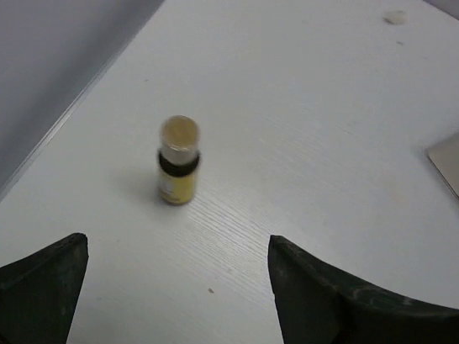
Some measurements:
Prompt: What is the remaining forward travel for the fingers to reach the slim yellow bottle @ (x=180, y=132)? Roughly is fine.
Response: 11 centimetres

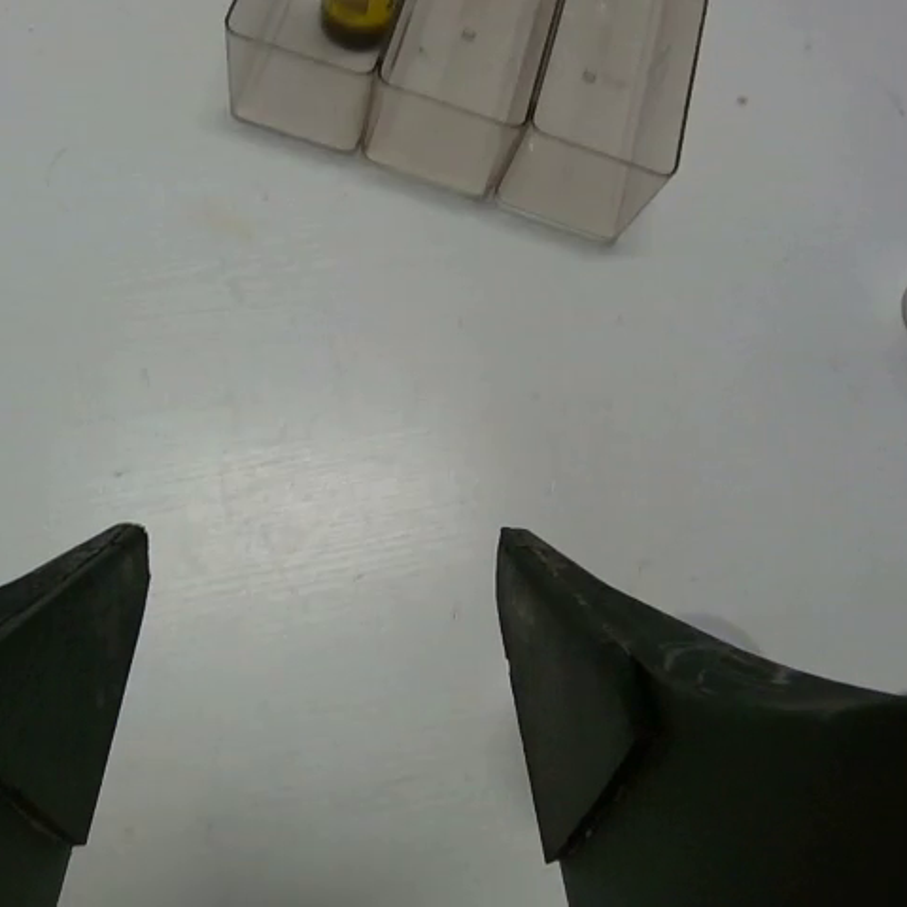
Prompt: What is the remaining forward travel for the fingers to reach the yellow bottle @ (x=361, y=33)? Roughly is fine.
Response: 38 centimetres

